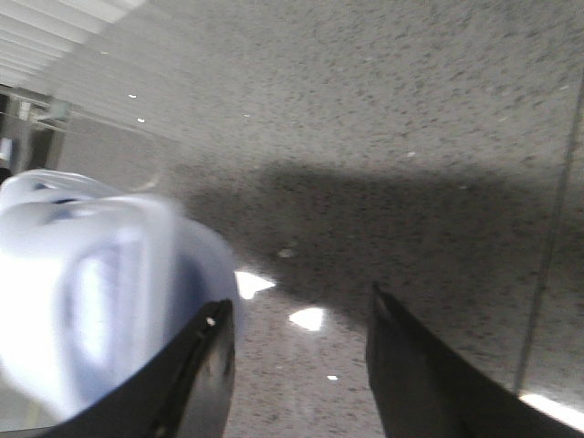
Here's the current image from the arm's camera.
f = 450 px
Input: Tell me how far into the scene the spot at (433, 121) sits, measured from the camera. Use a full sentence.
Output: In this image, the depth of the spot at (433, 121) is roughly 293 mm.
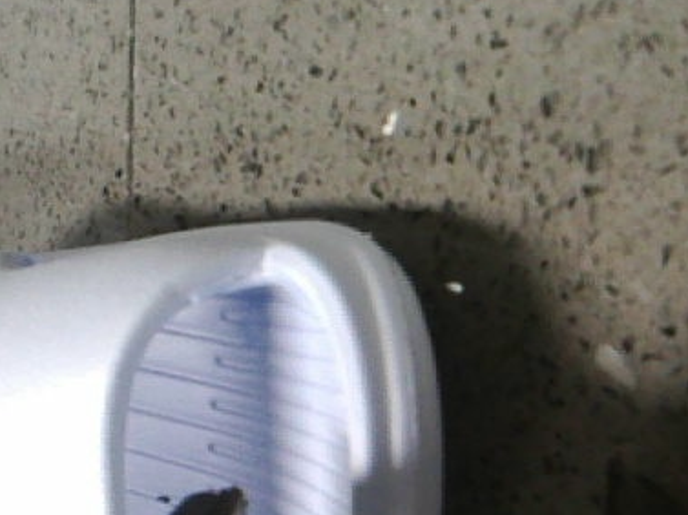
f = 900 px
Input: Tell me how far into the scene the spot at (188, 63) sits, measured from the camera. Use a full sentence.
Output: In this image, the depth of the spot at (188, 63) is roughly 201 mm.
